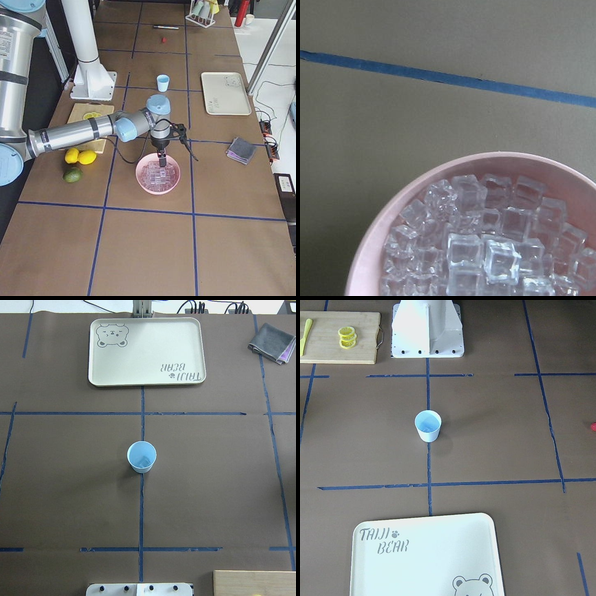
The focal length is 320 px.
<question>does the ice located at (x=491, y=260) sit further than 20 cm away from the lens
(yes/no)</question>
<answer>Yes</answer>
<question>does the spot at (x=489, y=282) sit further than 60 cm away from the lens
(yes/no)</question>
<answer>No</answer>
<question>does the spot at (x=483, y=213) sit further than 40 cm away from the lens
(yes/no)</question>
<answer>No</answer>
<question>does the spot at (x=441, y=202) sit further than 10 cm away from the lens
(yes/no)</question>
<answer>Yes</answer>
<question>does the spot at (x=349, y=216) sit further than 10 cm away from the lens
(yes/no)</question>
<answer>Yes</answer>
